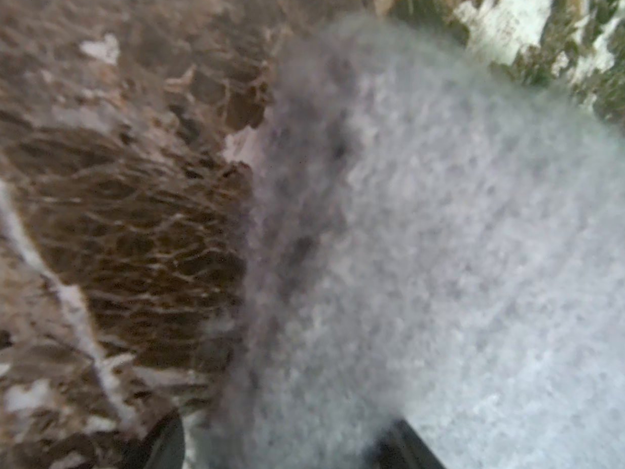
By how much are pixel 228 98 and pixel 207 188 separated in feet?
0.058

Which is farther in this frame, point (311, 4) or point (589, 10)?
point (589, 10)

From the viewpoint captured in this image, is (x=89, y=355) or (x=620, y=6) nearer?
(x=89, y=355)

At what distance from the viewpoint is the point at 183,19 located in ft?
0.198

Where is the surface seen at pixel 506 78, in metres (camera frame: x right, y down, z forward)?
(0.054, -0.041, 0.101)

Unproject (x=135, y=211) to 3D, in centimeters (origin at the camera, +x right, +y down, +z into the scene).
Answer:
(-3.6, -0.4, 6.5)

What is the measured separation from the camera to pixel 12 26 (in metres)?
0.049

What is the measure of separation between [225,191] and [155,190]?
1.4 centimetres

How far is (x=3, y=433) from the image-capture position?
6.4 centimetres

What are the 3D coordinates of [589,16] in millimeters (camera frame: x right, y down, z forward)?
(82, -60, 110)

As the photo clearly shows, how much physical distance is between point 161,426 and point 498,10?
130mm

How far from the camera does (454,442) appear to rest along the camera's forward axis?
0.342ft

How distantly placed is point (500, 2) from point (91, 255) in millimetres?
113

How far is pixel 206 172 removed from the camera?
0.227ft

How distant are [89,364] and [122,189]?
3.6 centimetres

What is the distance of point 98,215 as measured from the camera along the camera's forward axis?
62 millimetres

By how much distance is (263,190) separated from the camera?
0.075 meters

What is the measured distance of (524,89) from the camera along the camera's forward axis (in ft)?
0.348

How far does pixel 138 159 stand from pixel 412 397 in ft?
0.275

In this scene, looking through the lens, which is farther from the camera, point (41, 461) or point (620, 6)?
point (620, 6)

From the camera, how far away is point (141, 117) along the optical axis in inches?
2.41
